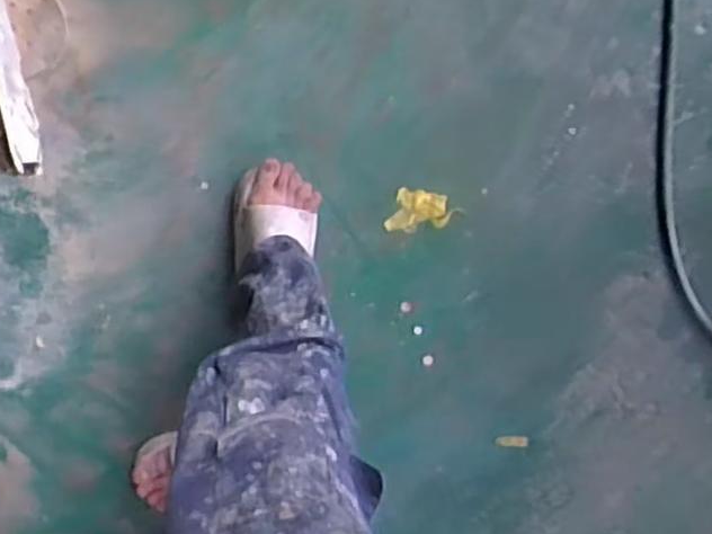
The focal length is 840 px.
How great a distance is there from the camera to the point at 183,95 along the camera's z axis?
1.192 metres

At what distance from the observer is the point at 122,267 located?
47.19 inches

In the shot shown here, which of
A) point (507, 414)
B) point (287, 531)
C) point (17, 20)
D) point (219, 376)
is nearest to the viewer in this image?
point (287, 531)

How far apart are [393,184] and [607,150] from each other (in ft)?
1.047

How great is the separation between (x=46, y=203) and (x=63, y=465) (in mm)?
378

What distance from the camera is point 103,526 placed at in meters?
1.202

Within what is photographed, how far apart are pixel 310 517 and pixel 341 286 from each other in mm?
669

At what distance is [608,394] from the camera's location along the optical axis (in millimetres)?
1294

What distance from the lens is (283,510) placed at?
59.3 cm

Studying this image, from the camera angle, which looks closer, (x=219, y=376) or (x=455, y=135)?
(x=219, y=376)

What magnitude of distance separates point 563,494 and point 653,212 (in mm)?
440

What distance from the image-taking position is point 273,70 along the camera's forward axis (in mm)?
1201

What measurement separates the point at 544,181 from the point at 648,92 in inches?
8.21

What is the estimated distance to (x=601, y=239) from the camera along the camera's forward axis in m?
1.247

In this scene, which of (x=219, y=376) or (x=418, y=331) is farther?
(x=418, y=331)

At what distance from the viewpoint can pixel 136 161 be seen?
1184mm

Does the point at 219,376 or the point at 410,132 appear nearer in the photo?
the point at 219,376

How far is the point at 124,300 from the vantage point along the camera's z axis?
1206 millimetres

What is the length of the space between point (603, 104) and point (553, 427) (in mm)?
485

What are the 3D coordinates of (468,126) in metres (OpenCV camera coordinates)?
(0.164, -0.206, 1.245)

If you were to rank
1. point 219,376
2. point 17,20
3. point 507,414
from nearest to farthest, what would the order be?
point 219,376, point 17,20, point 507,414

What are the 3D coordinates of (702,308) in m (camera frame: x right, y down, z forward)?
(0.503, 0.059, 1.259)

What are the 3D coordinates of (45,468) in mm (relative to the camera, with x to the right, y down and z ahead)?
(-447, 290, 1202)
